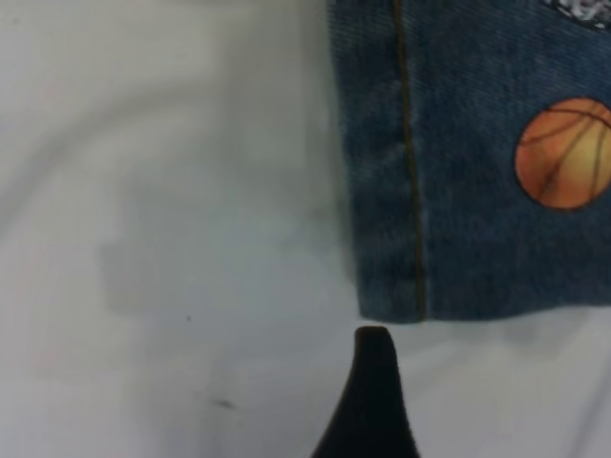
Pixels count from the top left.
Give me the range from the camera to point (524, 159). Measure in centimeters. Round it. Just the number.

17

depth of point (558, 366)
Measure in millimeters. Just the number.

200

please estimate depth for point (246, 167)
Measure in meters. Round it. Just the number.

0.17

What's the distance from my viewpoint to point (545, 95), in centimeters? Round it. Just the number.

17

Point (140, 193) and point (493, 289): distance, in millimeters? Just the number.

110

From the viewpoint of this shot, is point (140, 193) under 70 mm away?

No

